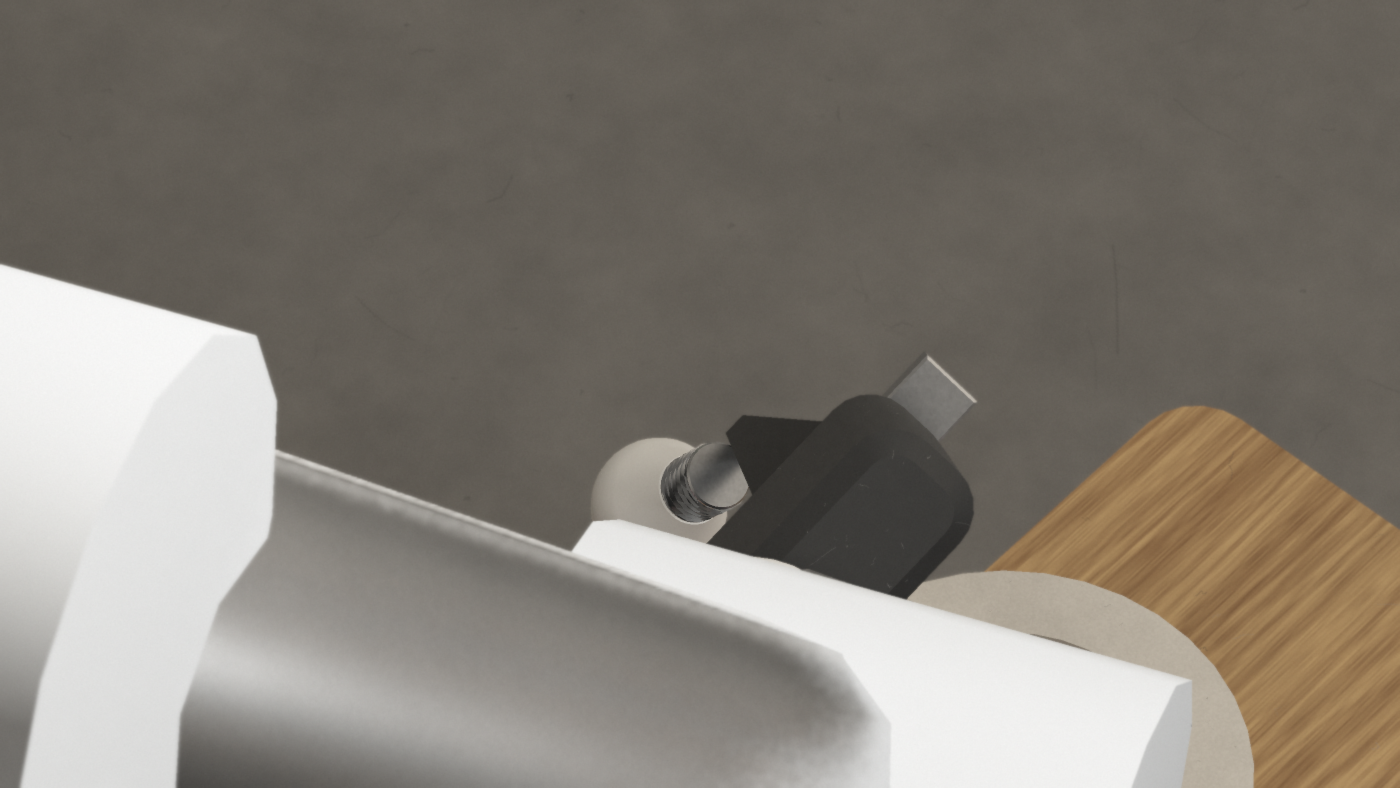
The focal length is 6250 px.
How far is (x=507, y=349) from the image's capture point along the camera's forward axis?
2.513 metres

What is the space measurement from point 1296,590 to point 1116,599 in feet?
0.257

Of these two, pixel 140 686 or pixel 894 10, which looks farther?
pixel 894 10

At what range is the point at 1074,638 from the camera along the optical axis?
4.834ft

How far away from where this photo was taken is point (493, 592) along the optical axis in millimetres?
806

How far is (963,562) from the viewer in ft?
8.034

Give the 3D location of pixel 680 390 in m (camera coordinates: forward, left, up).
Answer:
(2.500, 0.008, 0.001)

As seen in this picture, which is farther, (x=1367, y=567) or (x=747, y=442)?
(x=1367, y=567)

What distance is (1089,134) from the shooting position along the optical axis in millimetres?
2584

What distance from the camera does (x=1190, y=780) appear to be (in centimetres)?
144.9

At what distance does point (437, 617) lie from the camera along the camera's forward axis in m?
0.793

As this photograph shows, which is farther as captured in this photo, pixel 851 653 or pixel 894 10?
pixel 894 10

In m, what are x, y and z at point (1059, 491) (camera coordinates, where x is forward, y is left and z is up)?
(2.470, -0.142, -0.039)

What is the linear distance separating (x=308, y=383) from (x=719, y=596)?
5.282 ft

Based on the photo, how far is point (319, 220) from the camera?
2.553 metres

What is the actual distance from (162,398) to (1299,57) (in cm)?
193.4

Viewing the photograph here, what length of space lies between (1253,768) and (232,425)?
2.430 ft
